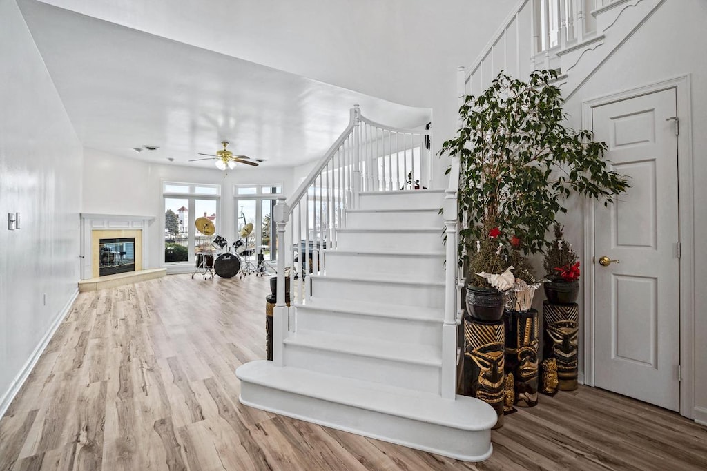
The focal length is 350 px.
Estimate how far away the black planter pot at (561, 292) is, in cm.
244.9
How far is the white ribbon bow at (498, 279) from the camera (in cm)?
198.7
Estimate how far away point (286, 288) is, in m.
2.674
